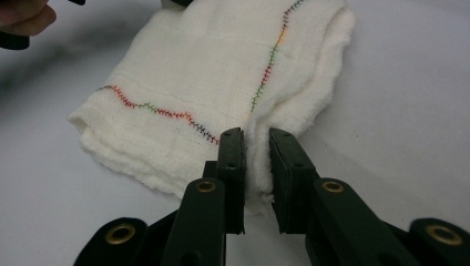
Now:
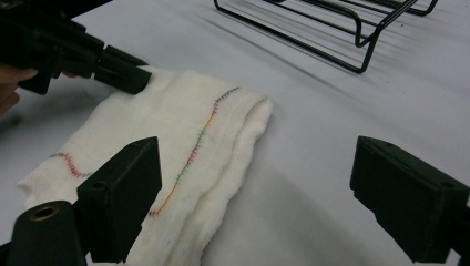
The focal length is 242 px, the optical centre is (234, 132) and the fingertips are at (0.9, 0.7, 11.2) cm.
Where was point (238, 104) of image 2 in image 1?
[314, 15]
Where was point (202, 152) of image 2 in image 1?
[278, 70]
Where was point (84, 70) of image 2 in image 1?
out of view
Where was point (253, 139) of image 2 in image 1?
[339, 49]
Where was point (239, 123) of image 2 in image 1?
[319, 36]
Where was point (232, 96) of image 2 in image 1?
[304, 7]
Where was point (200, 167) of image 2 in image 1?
[278, 84]
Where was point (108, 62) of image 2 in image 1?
out of view
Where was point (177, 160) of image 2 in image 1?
[249, 81]
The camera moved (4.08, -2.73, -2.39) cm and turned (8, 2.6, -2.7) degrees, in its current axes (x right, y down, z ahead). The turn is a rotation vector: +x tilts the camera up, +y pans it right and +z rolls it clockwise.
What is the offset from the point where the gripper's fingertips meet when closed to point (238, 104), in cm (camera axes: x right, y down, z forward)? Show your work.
In image 1: (314, 15)
Lens distortion: small
Corrected for the turn = (314, 15) rotated by (-8, -2.6, 2.7) degrees = (302, 59)
Parallax in x = 302 - 238 = 64 px
Pixels from centre = 302 - 234 = 68 px
Depth = (focal length * move right - pixels from centre * move ahead) / parallax = (242 * 4.08 - 68 * (-2.39)) / 64 = (987.36 - (-162.52)) / 64 = 1149.88 / 64 = 18.0 cm
Right of the camera = (x - centre x) * depth / focal length = (238 - 234) * 18.0 / 242 = 0.3 cm
Down from the camera = (y - centre y) * depth / focal length = (104 - 132) * 18.0 / 242 = -2.1 cm
Offset = (right, down, depth) - fingertips = (0.3, -2.1, 18.0) - (0.9, 0.7, 11.2) = (-0.6, -2.8, 6.8) cm
Would the fingertips close on that exact spot? no
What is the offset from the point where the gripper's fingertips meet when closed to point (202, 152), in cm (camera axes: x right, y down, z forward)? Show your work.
In image 1: (278, 70)
Lens distortion: small
Corrected for the turn = (278, 70) rotated by (-8, -2.6, 2.7) degrees = (268, 107)
Parallax in x = 268 - 202 = 66 px
Pixels from centre = 268 - 234 = 34 px
Depth = (focal length * move right - pixels from centre * move ahead) / parallax = (242 * 4.08 - 34 * (-2.39)) / 66 = (987.36 - (-81.26)) / 66 = 1068.62 / 66 = 16.2 cm
Right of the camera = (x - centre x) * depth / focal length = (202 - 234) * 16.2 / 242 = -2.1 cm
Down from the camera = (y - centre y) * depth / focal length = (152 - 132) * 16.2 / 242 = 1.3 cm
Offset = (right, down, depth) - fingertips = (-2.1, 1.3, 16.2) - (0.9, 0.7, 11.2) = (-3.0, 0.6, 5.0) cm
Would the fingertips close on that exact spot? no
